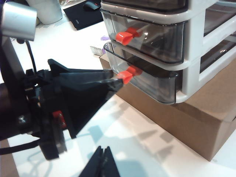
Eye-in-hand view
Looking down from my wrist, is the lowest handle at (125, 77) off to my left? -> No
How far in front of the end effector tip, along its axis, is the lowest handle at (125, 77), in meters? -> 0.129 meters
